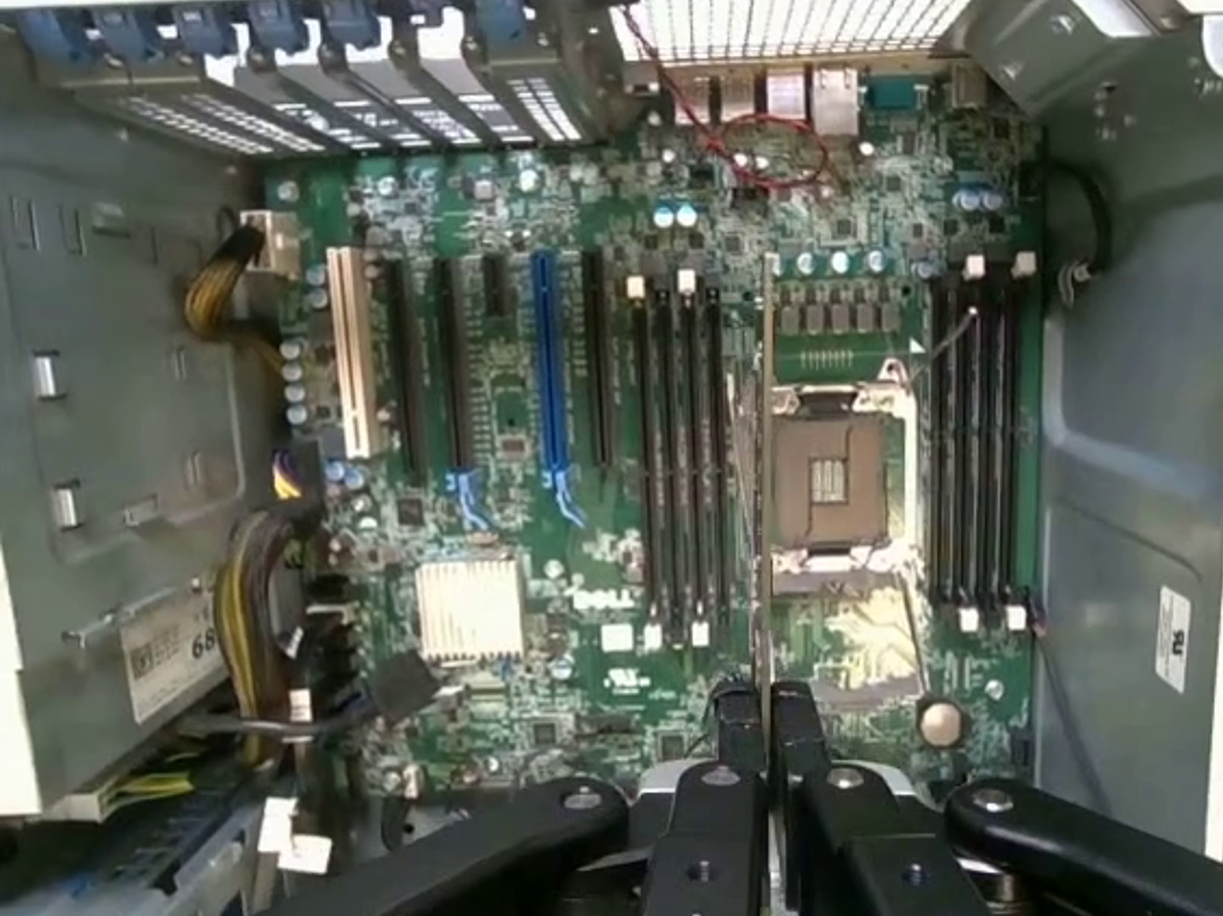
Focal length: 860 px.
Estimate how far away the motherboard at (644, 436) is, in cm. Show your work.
True size: about 31.6 cm
Endpoints: (299, 439), (1035, 433)
Size in the image = sqrt((1035 - 299)^2 + (439 - 433)^2) = 736 px
Distance from the camera = focal length * true size / size in the image = 860 * 31.6 / 736 = 36.9 cm
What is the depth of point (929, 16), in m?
0.271
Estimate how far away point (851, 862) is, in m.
0.088
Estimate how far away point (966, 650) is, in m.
0.378
